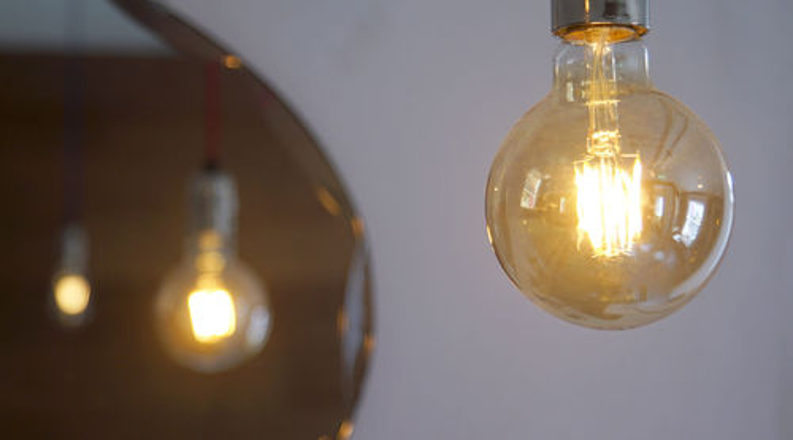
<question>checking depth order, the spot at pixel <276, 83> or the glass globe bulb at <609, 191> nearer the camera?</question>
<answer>The glass globe bulb at <609, 191>.</answer>
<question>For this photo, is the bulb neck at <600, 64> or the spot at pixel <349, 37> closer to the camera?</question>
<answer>The bulb neck at <600, 64>.</answer>
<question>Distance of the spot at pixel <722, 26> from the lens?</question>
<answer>Around 68.5 cm.</answer>
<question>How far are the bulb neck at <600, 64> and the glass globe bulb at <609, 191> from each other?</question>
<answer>Around 5.5 cm.</answer>
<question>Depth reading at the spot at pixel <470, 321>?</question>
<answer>Around 66.0 cm.</answer>
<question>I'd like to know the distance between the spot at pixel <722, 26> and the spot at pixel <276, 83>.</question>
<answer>Around 26.4 cm.</answer>
